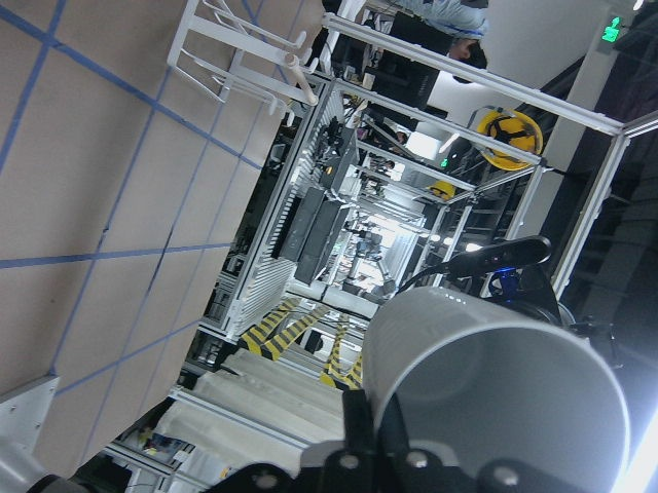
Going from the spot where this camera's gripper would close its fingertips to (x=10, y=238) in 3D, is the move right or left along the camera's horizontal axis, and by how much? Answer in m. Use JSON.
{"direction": "left", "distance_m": 0.397}

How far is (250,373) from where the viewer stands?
2.150 metres

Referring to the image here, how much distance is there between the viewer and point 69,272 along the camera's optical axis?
733 millimetres

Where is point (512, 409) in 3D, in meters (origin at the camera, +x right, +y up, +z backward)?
(0.074, -0.067, -0.195)

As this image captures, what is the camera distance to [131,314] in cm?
105.5

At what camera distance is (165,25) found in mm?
698

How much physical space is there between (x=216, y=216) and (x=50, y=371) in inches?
26.32

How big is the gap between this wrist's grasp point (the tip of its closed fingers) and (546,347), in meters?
0.072

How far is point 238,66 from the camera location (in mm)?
939

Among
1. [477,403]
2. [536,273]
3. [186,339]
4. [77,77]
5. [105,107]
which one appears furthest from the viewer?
[186,339]

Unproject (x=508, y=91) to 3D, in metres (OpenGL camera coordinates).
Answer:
(0.526, 0.463, -1.430)

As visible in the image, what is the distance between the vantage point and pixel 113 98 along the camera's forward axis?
0.651 metres

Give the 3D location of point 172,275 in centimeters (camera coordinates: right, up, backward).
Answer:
(-41.5, -7.8, -122.5)

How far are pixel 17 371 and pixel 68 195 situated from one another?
0.936 ft

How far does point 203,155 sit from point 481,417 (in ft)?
3.252

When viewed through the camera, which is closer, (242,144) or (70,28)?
(70,28)

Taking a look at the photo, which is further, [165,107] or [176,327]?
[176,327]

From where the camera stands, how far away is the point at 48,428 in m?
0.885

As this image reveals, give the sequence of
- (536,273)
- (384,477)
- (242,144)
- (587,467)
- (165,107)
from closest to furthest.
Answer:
1. (384,477)
2. (587,467)
3. (536,273)
4. (165,107)
5. (242,144)

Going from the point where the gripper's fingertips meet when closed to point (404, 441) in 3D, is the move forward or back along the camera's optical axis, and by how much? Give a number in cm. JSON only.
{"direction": "back", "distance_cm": 3.5}

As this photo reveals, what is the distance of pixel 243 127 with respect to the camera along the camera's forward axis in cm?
128.8

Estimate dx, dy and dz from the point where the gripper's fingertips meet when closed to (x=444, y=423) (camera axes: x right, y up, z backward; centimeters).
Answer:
(3.7, -1.9, -4.7)

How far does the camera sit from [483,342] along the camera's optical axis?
0.211 m

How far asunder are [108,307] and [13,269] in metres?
0.342

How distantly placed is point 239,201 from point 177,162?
1.907 ft

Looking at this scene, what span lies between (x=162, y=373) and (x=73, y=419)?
51.9 centimetres

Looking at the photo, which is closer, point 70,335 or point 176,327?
point 70,335
